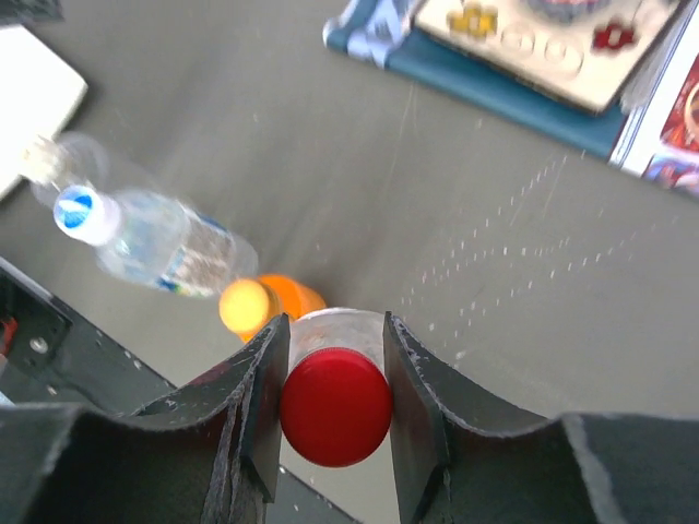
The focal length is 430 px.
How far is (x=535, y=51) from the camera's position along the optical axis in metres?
0.403

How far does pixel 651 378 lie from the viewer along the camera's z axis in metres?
0.339

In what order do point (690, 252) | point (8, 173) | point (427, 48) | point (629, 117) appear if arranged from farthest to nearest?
point (8, 173) → point (427, 48) → point (629, 117) → point (690, 252)

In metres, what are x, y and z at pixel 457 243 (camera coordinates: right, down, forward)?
(0.099, -0.020, 0.396)

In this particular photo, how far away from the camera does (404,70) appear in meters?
0.432

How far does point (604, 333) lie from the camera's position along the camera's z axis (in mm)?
353

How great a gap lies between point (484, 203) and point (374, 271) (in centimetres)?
12.0

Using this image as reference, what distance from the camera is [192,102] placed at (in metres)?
0.496

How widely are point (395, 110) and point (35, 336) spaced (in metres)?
0.458

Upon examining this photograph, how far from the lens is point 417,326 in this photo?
38.5 cm

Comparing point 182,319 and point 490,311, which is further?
point 182,319

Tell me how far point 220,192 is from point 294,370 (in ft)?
1.261

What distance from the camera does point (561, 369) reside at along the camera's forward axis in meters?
0.355

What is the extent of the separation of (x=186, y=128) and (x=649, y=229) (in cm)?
48.0

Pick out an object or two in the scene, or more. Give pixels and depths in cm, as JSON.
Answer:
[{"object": "orange cap", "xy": [246, 306], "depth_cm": 29.9}, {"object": "red cap", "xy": [335, 406], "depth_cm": 11.3}]

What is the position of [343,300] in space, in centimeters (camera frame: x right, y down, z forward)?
(-0.6, 3.3, 40.8)

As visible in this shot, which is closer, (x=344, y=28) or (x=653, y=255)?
(x=653, y=255)

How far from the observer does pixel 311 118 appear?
457mm
